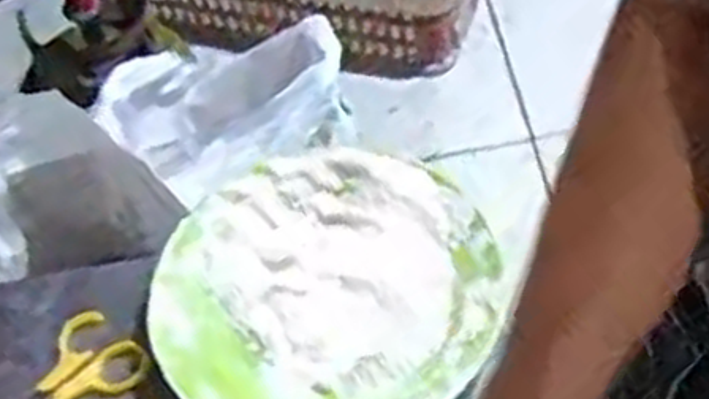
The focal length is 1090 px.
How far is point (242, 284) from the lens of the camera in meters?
0.716

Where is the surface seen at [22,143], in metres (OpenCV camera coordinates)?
(-0.277, -0.047, 0.944)

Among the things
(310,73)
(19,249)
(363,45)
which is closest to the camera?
(19,249)

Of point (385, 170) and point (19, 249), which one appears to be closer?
point (385, 170)

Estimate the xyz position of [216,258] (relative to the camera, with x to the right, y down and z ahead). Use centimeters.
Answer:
(-9.0, 3.9, 71.8)

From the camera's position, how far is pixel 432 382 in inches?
25.43

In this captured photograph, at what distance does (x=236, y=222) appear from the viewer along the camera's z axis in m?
0.741

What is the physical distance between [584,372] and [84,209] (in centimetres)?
60.2

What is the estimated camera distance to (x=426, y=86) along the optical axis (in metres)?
1.769

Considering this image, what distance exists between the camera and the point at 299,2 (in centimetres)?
184.5

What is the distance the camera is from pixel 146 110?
1360mm

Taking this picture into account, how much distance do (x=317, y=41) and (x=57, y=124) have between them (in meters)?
0.323

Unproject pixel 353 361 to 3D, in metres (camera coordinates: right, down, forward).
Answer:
(0.000, 0.103, 0.688)

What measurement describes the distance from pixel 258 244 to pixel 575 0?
1.323 metres

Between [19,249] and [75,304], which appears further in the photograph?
[19,249]

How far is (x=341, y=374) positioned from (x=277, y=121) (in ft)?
1.717

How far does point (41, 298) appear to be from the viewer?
2.467 feet

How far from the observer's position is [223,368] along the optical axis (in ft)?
2.213

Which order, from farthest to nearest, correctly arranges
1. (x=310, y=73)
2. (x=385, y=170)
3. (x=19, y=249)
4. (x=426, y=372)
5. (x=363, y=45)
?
(x=363, y=45) → (x=310, y=73) → (x=19, y=249) → (x=385, y=170) → (x=426, y=372)

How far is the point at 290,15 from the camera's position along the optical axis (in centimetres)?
181.6

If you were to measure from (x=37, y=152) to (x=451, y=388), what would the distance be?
1.554 ft

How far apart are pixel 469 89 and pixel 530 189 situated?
20.9 cm

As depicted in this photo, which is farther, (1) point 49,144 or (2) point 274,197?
(1) point 49,144
